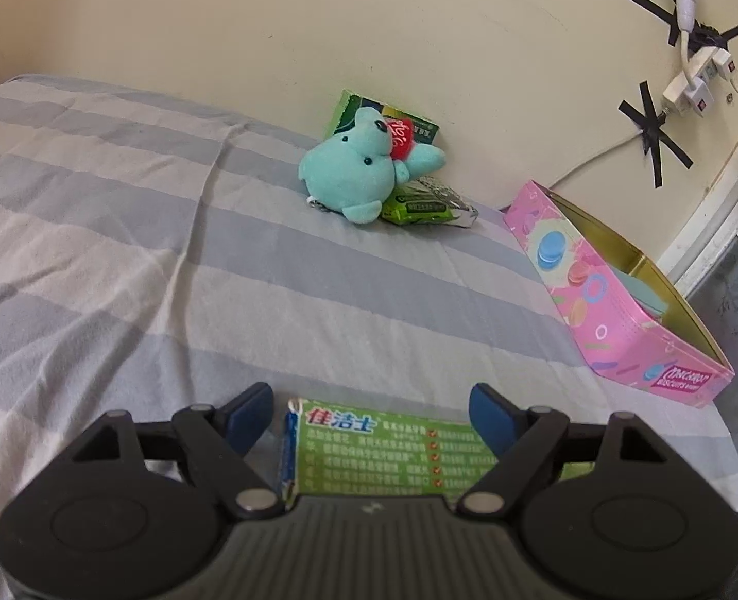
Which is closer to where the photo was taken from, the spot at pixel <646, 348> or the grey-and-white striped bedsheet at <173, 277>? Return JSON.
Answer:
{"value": "grey-and-white striped bedsheet at <173, 277>"}
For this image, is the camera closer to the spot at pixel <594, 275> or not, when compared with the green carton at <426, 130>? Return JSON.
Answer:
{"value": true}
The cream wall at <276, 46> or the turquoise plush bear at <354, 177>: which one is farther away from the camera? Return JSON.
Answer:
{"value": "cream wall"}
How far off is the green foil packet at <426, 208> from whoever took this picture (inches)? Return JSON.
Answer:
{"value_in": 13.0}
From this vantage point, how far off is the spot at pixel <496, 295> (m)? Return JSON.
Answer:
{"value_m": 0.308}
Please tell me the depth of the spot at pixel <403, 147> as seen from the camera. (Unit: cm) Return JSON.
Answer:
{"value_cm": 29.4}
